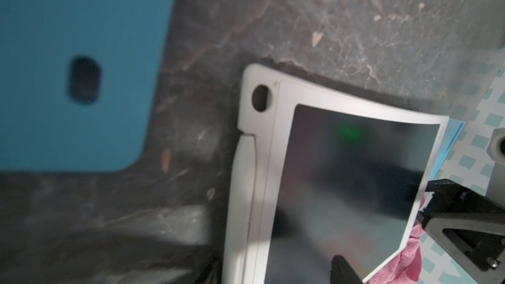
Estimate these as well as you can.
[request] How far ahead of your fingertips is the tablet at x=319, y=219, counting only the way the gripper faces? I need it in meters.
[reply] Approximately 0.02 m.
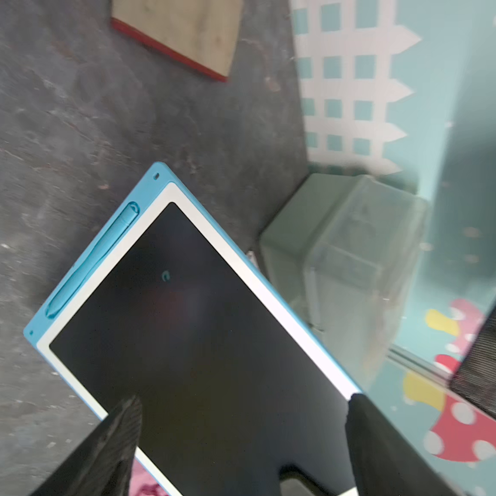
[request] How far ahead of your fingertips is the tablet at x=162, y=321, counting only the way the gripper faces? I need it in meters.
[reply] Approximately 0.11 m.
